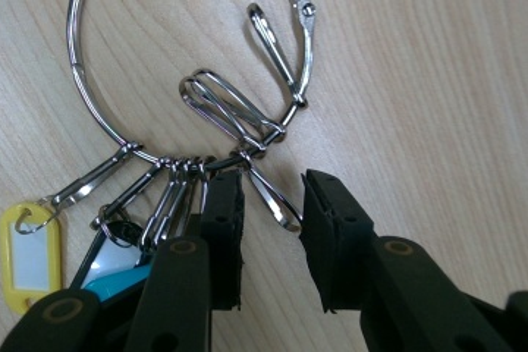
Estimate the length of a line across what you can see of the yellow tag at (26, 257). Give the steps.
True size ≈ 2.3 cm
Endpoints: (1, 258), (61, 256)
Size in pixels = sqrt((61 - 1)^2 + (258 - 256)^2) = 60 px
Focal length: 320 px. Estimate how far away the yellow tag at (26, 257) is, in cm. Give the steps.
Distance from the camera = focal length * true size / size in pixels = 320 * 2.3 / 60 = 12.3 cm
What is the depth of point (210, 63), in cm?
11.5
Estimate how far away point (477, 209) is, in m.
0.13
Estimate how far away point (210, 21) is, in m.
0.11
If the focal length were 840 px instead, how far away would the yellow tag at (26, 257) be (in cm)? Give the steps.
Distance from the camera = focal length * true size / size in pixels = 840 * 2.3 / 60 = 32.2 cm
